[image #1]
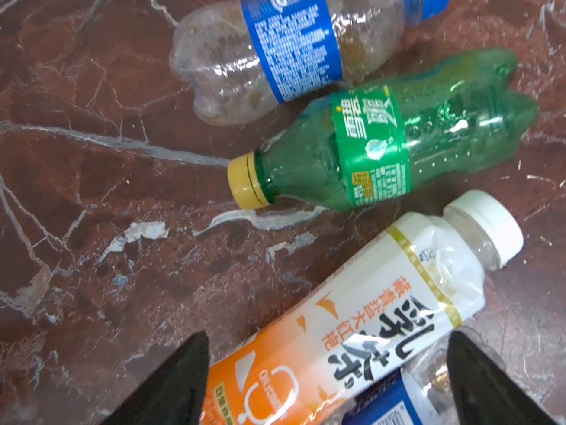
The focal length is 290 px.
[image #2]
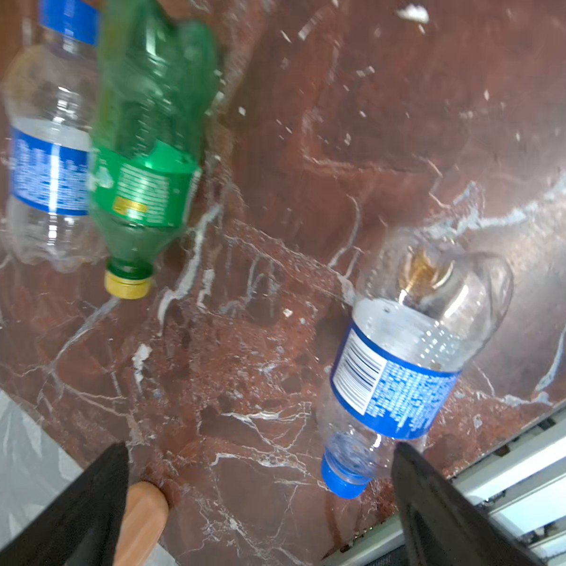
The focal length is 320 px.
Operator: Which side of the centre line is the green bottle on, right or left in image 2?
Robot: Left
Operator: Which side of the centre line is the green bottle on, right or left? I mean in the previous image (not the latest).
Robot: Right
